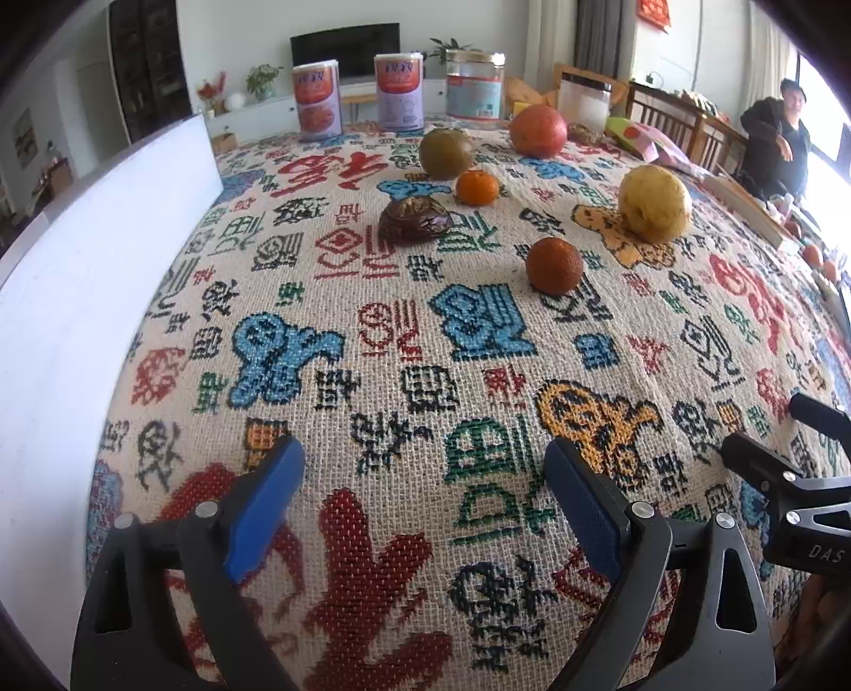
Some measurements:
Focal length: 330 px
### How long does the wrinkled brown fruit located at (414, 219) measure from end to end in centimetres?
4.4 centimetres.

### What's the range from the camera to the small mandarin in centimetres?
21.7 centimetres.

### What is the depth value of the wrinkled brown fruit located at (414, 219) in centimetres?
18.0 centimetres.

